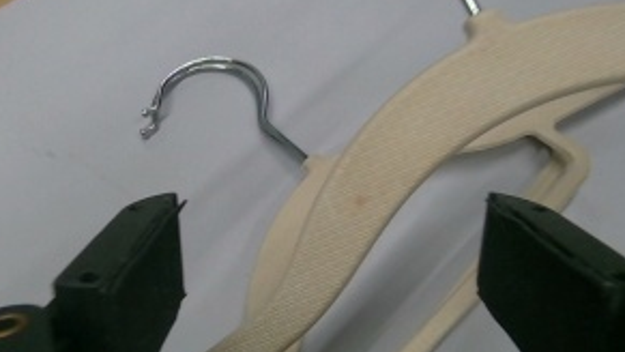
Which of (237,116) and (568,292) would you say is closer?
(568,292)

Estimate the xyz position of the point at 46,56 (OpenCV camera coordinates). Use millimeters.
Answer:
(-126, -56, 214)

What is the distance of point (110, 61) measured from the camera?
0.213m

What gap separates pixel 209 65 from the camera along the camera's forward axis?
0.213m

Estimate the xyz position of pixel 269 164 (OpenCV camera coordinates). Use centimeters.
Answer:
(-1.8, -0.5, 18.7)

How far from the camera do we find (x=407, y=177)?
99mm

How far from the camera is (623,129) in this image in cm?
20.0

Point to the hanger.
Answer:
[385,155]

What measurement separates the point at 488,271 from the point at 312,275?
0.144ft

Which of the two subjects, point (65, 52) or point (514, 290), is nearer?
point (514, 290)

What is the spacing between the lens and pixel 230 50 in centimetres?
21.8

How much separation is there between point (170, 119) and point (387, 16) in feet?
0.378

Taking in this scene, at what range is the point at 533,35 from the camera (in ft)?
0.328

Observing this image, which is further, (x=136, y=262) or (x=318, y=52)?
(x=318, y=52)

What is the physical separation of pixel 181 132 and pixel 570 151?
15.8 centimetres

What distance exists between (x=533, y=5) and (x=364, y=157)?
0.186 metres

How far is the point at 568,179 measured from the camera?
0.187 metres

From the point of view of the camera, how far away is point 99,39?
0.724 feet
